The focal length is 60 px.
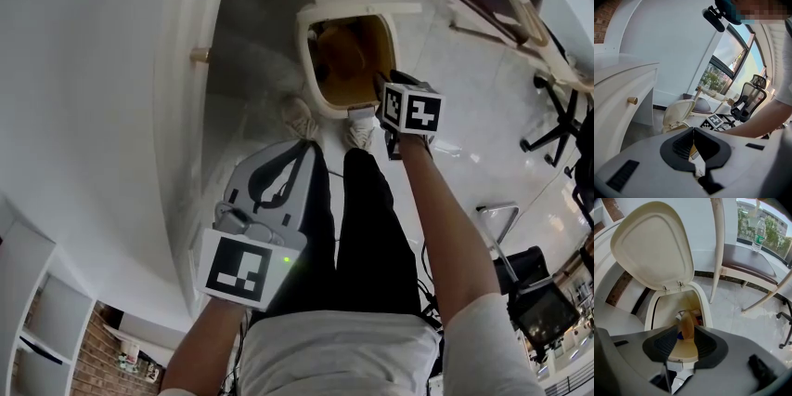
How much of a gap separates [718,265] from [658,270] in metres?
0.223

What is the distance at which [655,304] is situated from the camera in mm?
208

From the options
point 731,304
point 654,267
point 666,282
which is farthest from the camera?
point 731,304

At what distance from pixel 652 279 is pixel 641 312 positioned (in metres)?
0.857

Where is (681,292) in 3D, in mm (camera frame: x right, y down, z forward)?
(-41, -17, 215)

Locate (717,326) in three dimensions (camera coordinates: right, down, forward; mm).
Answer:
(202, 240, 433)

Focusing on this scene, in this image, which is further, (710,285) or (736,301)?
(710,285)

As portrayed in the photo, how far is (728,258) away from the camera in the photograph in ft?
0.725

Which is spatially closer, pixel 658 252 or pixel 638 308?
pixel 658 252

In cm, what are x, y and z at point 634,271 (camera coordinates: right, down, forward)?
(-17.2, -7.7, 11.5)

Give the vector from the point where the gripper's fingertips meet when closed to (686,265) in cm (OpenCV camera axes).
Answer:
(0.4, -13.5, 3.7)

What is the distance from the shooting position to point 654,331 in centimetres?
6.2

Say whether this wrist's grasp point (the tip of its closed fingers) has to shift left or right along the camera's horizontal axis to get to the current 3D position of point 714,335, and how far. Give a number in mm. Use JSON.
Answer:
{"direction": "right", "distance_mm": 49}

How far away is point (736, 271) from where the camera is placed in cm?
20.3

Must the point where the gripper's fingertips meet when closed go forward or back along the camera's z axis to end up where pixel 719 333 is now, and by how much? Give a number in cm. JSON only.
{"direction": "back", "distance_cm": 3.1}

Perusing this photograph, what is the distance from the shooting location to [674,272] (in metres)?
0.161

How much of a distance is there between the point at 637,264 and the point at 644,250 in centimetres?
5.0

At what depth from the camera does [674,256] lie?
0.118 metres

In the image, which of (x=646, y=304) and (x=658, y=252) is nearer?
(x=658, y=252)

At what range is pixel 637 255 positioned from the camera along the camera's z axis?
0.083m

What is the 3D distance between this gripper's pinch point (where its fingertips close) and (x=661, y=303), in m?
0.176

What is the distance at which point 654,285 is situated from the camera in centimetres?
19.1

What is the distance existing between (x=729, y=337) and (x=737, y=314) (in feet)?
1.738

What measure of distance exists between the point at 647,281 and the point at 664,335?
19.5 cm

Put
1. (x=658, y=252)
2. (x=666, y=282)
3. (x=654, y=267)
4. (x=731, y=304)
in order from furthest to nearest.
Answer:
(x=731, y=304) > (x=666, y=282) > (x=654, y=267) > (x=658, y=252)

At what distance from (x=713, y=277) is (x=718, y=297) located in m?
0.319

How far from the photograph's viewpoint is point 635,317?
58.5cm
